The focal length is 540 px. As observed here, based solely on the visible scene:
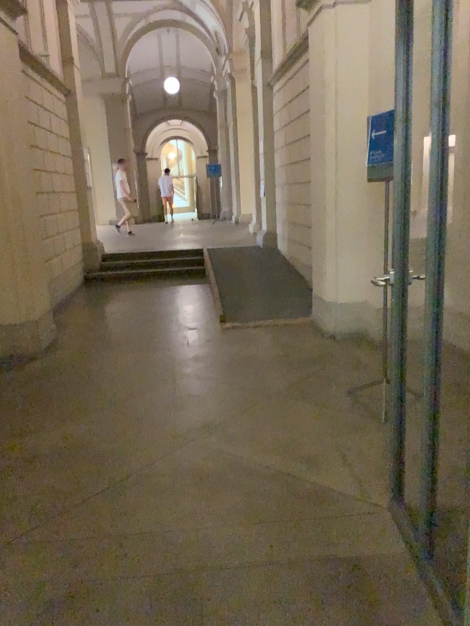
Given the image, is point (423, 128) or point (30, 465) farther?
point (30, 465)

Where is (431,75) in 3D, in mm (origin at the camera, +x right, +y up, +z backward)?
(603, 732, -1668)

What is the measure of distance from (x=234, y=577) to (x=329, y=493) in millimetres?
699

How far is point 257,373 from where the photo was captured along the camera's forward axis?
4.22 meters

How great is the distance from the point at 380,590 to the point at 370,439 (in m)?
1.18

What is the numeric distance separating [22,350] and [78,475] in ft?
8.18

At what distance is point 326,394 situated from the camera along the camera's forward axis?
375 cm

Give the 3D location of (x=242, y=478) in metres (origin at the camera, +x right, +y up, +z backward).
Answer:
(0.04, -0.82, -2.71)

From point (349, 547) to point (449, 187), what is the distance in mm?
1424

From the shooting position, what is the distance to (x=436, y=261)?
1.75 metres

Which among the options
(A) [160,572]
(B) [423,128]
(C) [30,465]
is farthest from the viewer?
(C) [30,465]

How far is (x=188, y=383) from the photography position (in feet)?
13.3

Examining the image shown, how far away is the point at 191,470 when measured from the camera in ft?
9.19

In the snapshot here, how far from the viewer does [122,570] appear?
2.09 meters

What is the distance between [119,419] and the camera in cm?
346

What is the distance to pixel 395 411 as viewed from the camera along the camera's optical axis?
89.6 inches

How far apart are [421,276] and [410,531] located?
108 cm

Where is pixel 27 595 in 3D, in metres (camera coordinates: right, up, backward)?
(-0.75, -1.03, -1.99)

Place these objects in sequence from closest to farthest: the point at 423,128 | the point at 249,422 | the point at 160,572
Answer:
the point at 423,128, the point at 160,572, the point at 249,422

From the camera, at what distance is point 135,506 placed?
98.8 inches

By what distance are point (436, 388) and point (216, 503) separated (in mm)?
1200

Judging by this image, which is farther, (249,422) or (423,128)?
(249,422)

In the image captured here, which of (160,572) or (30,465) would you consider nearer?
(160,572)
